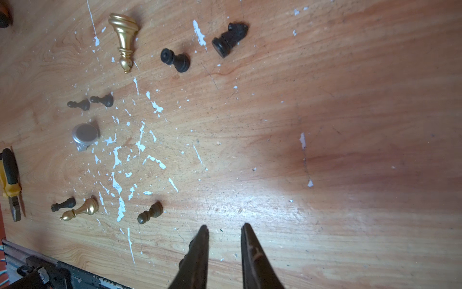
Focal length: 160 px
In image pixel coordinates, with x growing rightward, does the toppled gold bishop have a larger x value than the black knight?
no
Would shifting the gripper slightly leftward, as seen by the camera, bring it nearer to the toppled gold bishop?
yes
